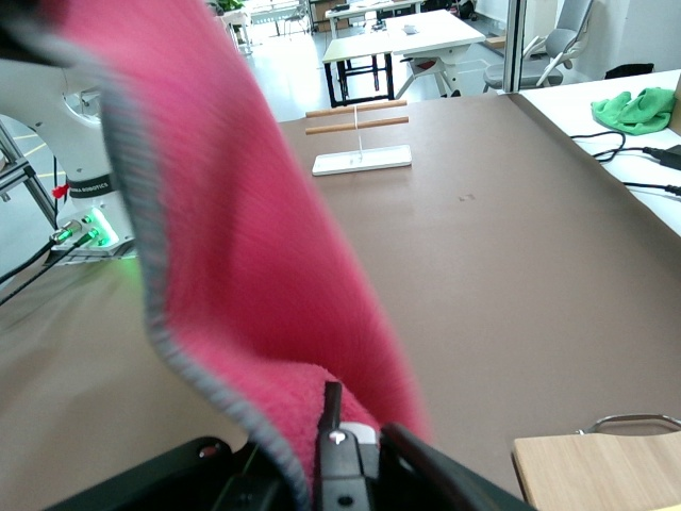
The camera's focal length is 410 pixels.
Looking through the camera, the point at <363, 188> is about 910 millimetres away.
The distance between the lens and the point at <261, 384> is 125 millimetres.
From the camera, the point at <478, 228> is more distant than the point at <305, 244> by 562 millimetres.
